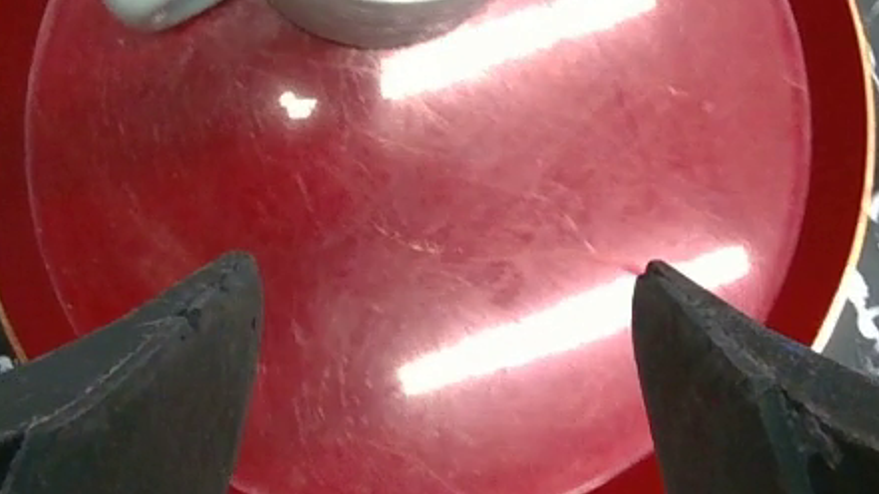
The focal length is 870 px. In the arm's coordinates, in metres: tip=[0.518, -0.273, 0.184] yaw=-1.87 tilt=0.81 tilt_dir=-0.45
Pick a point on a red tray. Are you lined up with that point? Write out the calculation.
Red tray: pixel (451, 180)
Where the gripper would land if lowered vertically: (380, 184)
Gap right in the image ≈ 0.026 m
Gap up in the image ≈ 0.002 m
Image right, in the arm's axes = (cos(yaw), sin(yaw)) = (cos(-1.87), sin(-1.87)) = (-0.295, -0.956)
Image up, in the arm's axes = (-sin(yaw), cos(yaw)) = (0.956, -0.295)
Move = gap right × image right + gap up × image up = 0.026 × (-0.295, -0.956) + 0.002 × (0.956, -0.295) = (-0.006, -0.025) m
Goal = tip + move = (0.518, -0.273) + (-0.006, -0.025) = (0.512, -0.298) m
Length of the move = √((-0.006)² + (-0.025)²) = 0.026 m
Lined up (within 0.02 m)? 0.026 ≥ 0.02, so no
